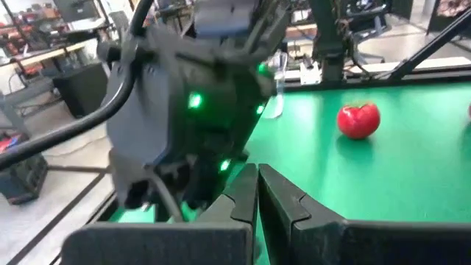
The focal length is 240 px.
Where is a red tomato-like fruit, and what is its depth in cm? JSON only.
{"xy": [358, 118], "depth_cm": 39.4}
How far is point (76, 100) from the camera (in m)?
3.104
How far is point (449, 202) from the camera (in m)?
0.289
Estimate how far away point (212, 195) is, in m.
0.220
